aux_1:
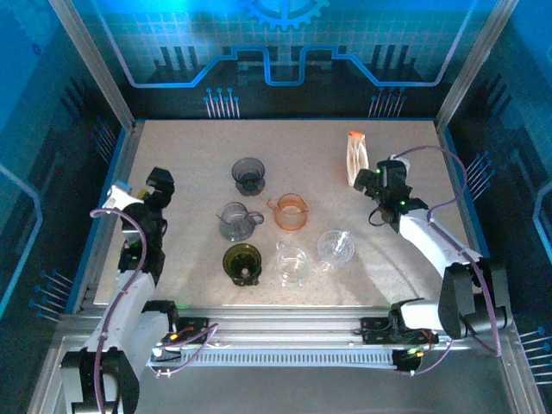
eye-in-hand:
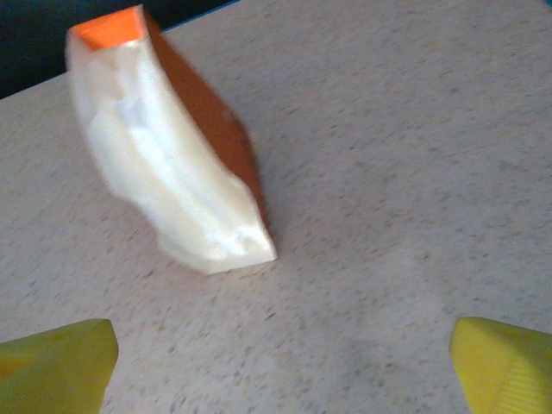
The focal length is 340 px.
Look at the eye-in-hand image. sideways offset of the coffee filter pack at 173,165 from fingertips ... 5.7 centimeters to the left
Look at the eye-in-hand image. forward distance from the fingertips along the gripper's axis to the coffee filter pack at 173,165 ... 10.1 centimeters
